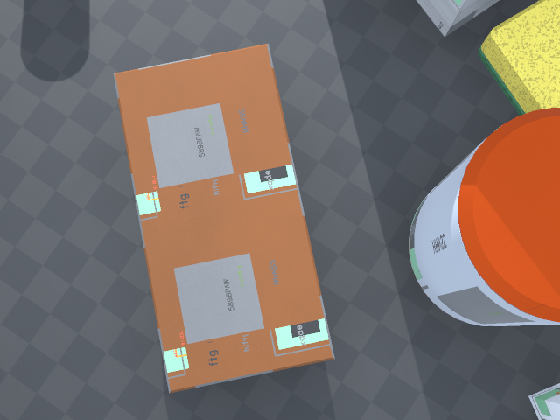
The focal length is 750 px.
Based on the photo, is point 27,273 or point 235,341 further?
point 27,273

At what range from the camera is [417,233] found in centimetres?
33.1

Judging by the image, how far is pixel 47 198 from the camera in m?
0.364

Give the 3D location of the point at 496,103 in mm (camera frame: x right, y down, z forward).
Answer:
(107, -52, 370)

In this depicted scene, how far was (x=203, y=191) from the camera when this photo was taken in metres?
0.283

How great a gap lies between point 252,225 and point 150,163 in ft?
0.149

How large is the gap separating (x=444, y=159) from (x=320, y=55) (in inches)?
3.14

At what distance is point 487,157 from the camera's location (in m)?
0.253

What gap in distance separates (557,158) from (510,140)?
17mm

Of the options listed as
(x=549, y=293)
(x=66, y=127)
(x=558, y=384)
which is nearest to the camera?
(x=549, y=293)

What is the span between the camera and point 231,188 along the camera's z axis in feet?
0.928

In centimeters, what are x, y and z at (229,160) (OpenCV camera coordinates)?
(-1.9, -1.9, 28.5)

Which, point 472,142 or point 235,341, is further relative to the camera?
point 472,142

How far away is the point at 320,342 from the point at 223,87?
0.338ft

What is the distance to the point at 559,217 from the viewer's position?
0.820 feet

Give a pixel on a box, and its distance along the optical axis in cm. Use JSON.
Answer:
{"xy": [221, 219], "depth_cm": 28.1}

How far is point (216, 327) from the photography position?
0.901 ft

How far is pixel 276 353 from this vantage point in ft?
0.896
